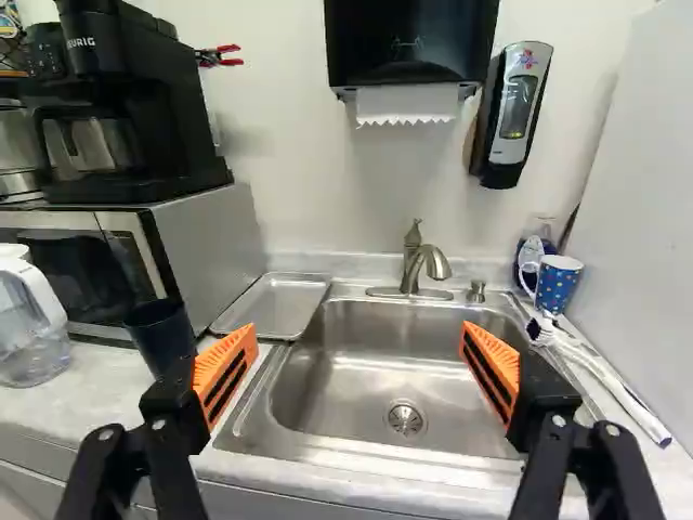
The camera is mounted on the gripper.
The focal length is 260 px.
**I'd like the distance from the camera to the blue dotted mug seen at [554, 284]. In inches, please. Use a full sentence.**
The estimated depth of the blue dotted mug seen at [554, 284] from the camera is 25.4 in.

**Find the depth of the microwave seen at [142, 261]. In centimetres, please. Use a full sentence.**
The microwave seen at [142, 261] is at a depth of 47.1 cm.

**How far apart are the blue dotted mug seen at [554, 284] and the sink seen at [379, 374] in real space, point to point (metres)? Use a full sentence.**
The segment joining the blue dotted mug seen at [554, 284] and the sink seen at [379, 374] has a length of 0.526 m.

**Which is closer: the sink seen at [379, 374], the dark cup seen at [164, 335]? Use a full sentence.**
Comparing the sink seen at [379, 374] and the dark cup seen at [164, 335], the smaller distance from the camera belongs to the dark cup.

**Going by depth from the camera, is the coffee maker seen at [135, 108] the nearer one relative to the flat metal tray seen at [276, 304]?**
Yes.

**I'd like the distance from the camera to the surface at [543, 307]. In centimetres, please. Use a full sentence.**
From the viewpoint of this photo, the surface at [543, 307] is 68.1 cm away.

